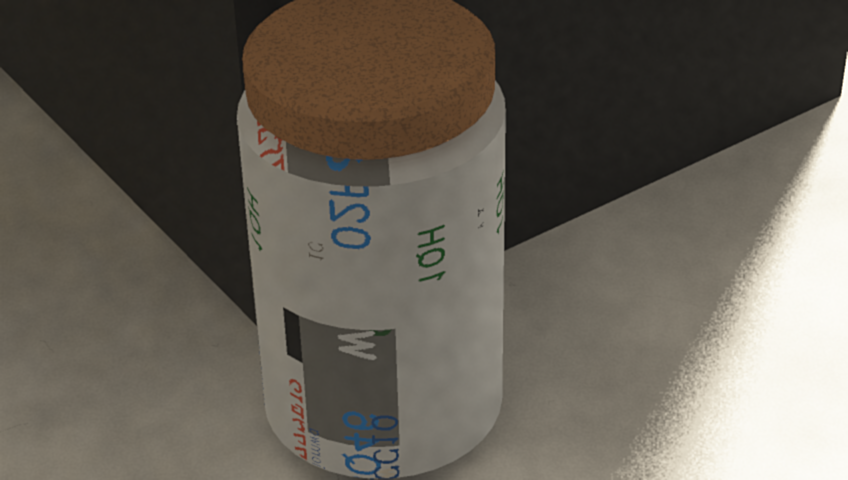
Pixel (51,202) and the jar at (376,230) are 21.3cm apart.
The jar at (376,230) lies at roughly 48.0cm from the camera.
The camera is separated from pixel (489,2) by 56.4cm.
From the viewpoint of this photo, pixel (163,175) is 61.5cm away.
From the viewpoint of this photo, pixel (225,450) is 55.4cm away.
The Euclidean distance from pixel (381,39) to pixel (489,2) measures 8.4cm.
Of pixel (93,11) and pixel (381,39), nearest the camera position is pixel (381,39).
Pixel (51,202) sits 65.5cm from the camera.
